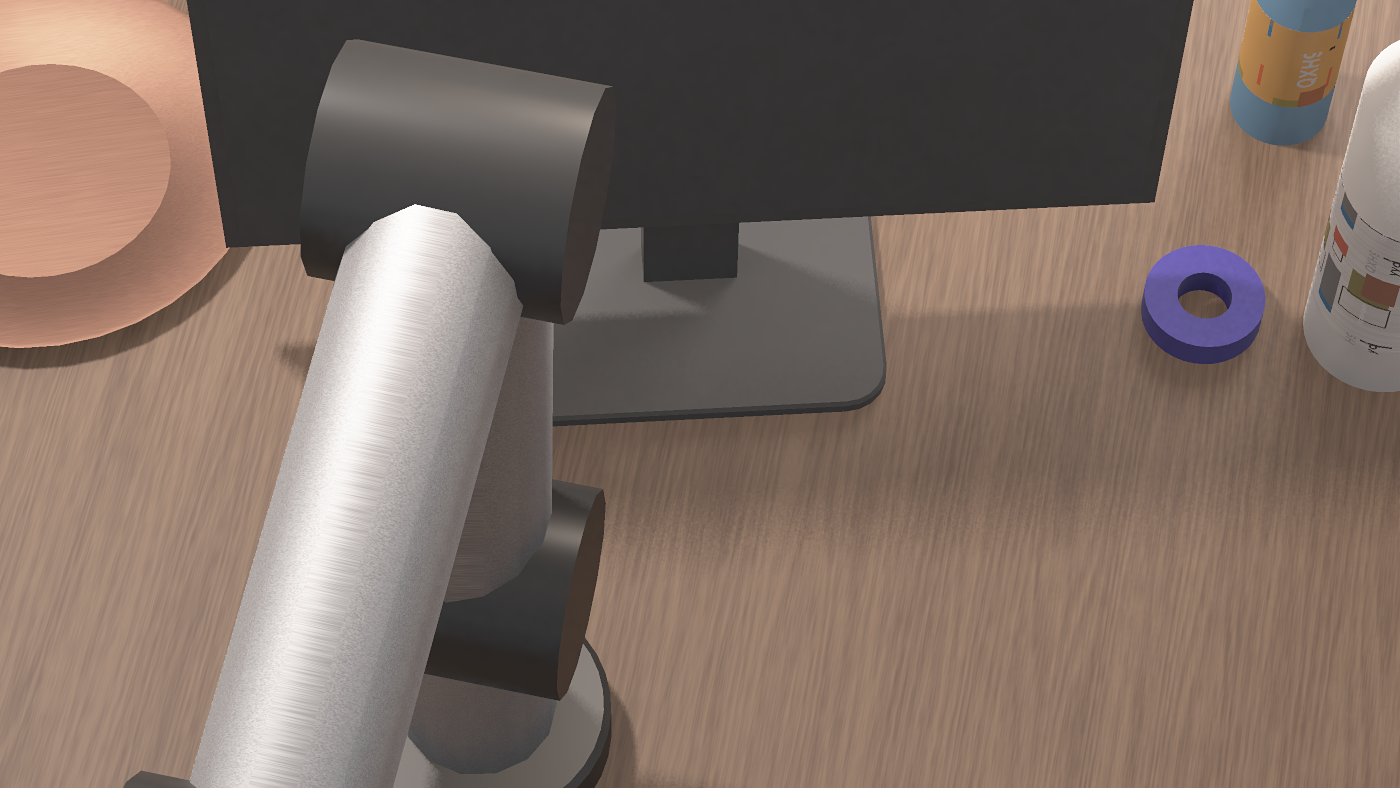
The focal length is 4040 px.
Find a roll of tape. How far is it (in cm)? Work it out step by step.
Position in the image: (1191, 329)
Opposite edges: (1144, 290), (1261, 318)
Apparent span = √((1261 − 1144)² + (318 − 290)²) = 120 px
Physical span ≈ 7.0 cm
Distance = focal length × physical span ÷ apparent span = 4040 × 7.0 ÷ 120 = 235.7 cm
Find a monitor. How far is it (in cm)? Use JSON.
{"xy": [738, 159], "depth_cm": 225.2}
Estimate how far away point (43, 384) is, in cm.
234.2
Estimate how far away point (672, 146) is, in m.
2.237
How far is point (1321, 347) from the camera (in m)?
2.348
